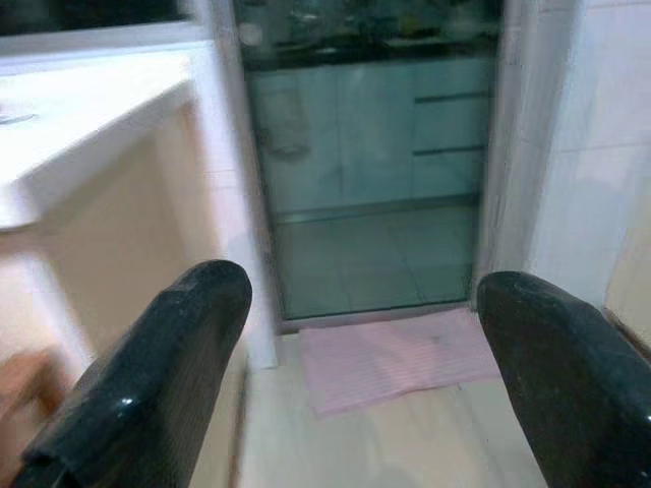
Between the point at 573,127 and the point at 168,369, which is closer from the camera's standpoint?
the point at 168,369

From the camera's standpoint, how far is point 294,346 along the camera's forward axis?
1227 mm

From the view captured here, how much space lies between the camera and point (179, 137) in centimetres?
73.4

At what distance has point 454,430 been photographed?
962mm

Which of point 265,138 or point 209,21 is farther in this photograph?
point 265,138

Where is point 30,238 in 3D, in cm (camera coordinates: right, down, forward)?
(-23.0, -0.4, 31.6)

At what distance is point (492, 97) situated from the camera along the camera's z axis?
1081 millimetres

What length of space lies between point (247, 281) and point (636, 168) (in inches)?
43.97

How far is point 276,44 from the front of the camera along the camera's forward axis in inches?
38.77

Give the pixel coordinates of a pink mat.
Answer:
(398, 357)

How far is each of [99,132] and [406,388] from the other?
36.72 inches

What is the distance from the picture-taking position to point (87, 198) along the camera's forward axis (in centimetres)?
39.5

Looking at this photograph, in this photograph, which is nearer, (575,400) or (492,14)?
(575,400)

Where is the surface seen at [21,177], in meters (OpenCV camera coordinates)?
(-0.222, -0.048, 0.297)

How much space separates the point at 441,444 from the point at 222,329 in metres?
0.993

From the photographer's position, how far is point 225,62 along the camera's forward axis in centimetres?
80.9

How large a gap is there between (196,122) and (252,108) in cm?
27.1

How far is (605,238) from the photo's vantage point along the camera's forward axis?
3.409 ft
